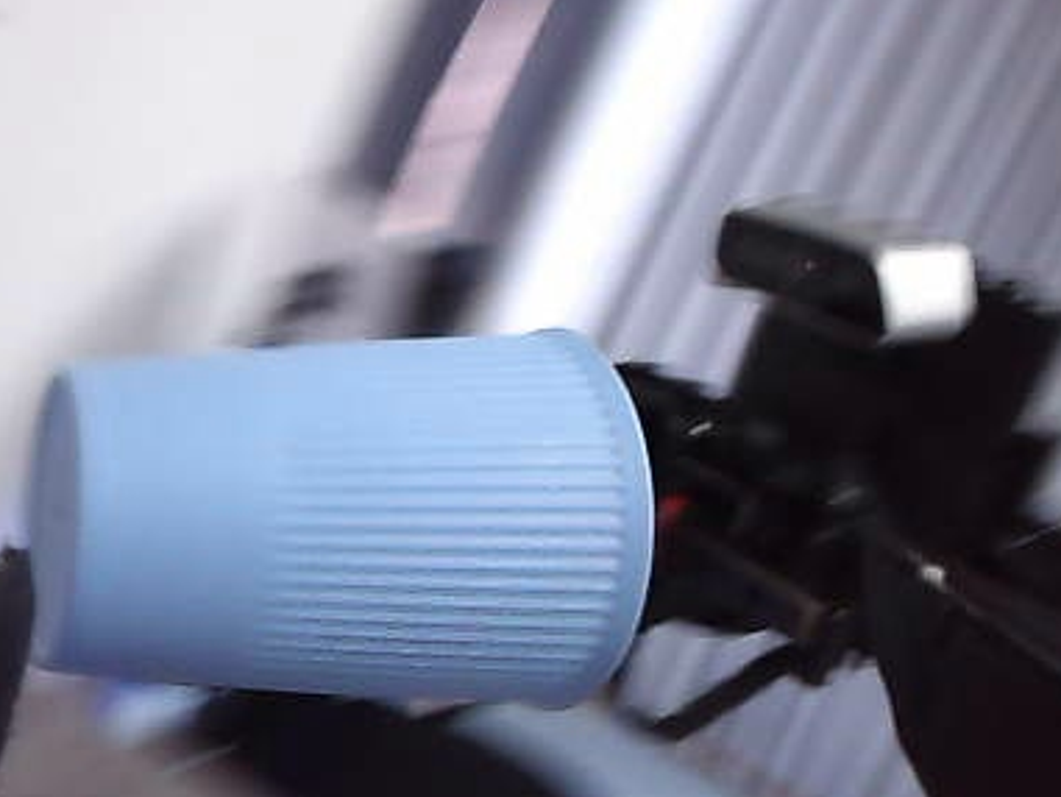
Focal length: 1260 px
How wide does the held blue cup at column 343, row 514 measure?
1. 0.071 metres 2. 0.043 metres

1

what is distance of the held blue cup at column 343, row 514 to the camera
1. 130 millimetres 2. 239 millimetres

2

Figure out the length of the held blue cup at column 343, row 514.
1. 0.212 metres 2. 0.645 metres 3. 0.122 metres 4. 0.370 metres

3

